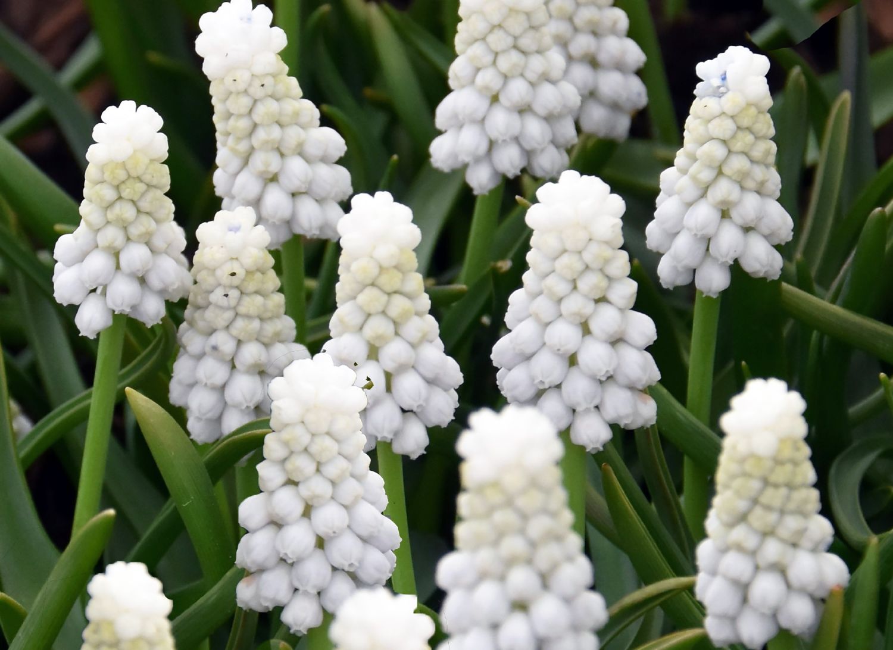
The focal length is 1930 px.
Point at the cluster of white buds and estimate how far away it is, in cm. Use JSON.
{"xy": [578, 317], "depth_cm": 29.7}
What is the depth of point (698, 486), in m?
0.354
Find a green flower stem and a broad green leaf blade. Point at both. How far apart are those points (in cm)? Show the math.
Green flower stem: at (700, 405), depth ≈ 35.0 cm
Broad green leaf blade: at (187, 485), depth ≈ 31.7 cm
Difference across the image ≈ 9.0 cm
Depth difference = 35.0 − 31.7 = 3.3 cm
Straight-line distance = √(difference across the image² + depth difference²) = √(9.0² + 3.3²) = 9.6 cm
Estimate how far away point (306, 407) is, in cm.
27.8
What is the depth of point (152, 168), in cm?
31.3
